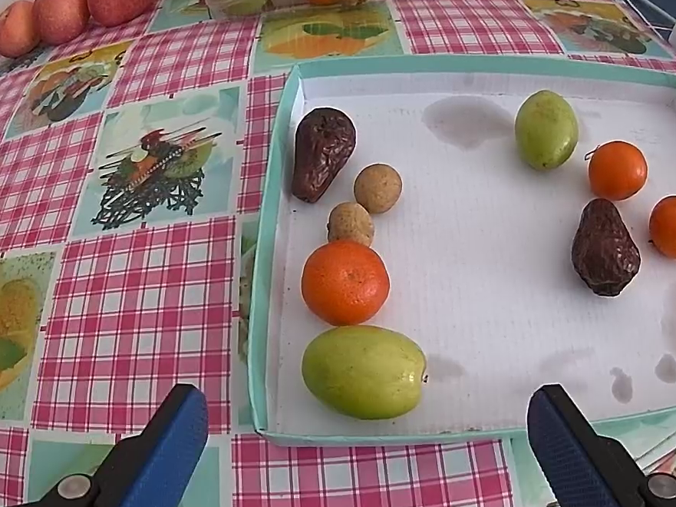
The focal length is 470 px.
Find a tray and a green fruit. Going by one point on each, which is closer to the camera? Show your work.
Tray: pixel (475, 240), depth: about 24.3 cm
Green fruit: pixel (368, 372), depth: about 18.0 cm
Compare the depths: 18.0 < 24.3
Answer: green fruit
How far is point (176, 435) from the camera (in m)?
0.089
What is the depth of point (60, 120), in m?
0.326
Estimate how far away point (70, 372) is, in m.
0.218
